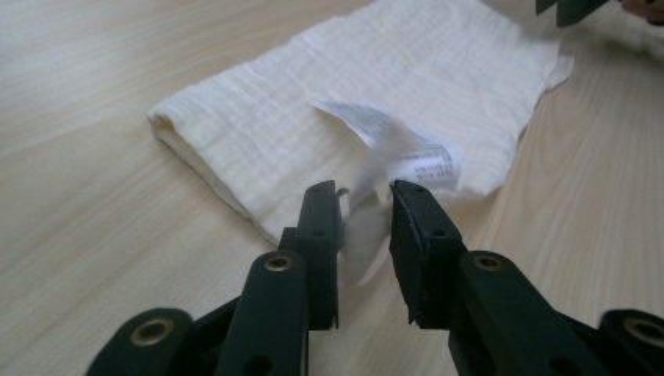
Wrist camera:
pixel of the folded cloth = (376, 86)
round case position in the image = no round case visible
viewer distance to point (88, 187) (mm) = 134
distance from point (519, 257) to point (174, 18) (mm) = 234
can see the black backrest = no
